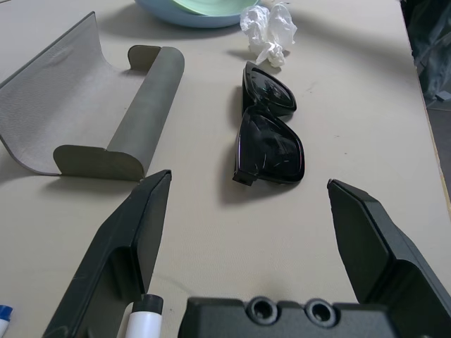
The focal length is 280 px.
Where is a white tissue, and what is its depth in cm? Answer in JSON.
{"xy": [270, 31], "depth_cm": 30.7}
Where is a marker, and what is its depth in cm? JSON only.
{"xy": [144, 322], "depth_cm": 11.9}
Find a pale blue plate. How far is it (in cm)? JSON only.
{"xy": [198, 21], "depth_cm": 34.7}
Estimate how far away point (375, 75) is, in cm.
30.3
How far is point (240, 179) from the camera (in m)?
0.18
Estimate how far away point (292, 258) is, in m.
0.15
